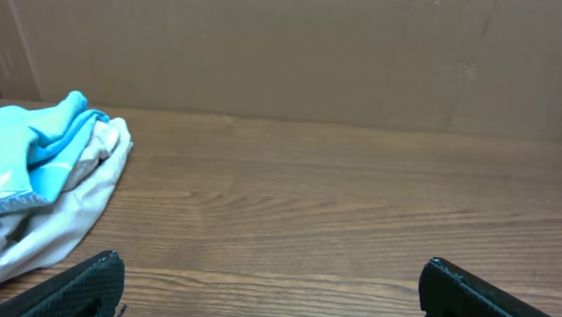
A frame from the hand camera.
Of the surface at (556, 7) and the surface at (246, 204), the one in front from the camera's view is the surface at (246, 204).
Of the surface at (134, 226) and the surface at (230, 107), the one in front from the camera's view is the surface at (134, 226).
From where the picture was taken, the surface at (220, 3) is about 52 cm away.
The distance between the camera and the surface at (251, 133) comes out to 56 cm.
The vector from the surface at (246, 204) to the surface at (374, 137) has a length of 32 cm.
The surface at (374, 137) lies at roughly 60 cm from the camera.
